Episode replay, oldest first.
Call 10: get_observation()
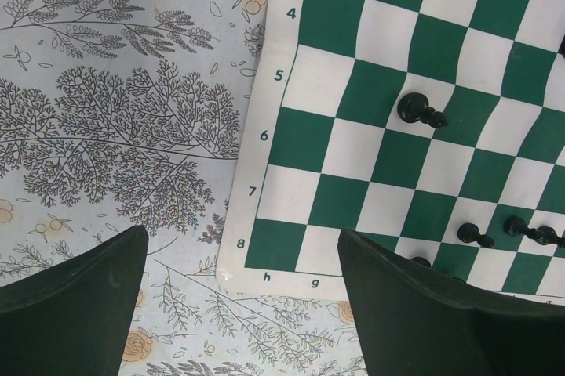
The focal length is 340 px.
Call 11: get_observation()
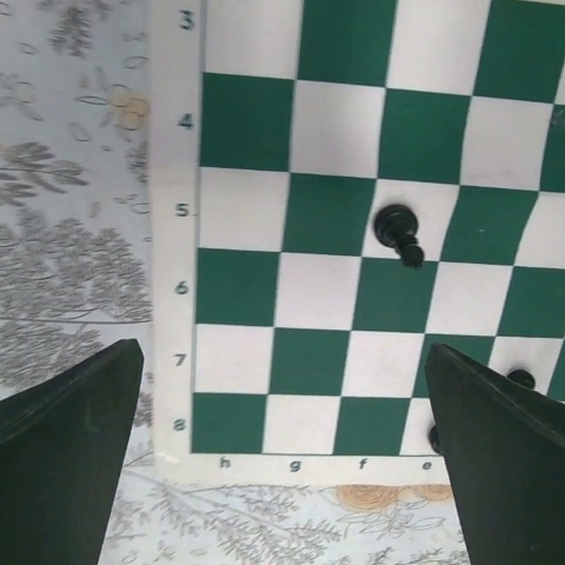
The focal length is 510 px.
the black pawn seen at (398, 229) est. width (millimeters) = 16
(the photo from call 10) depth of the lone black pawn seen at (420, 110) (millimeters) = 210
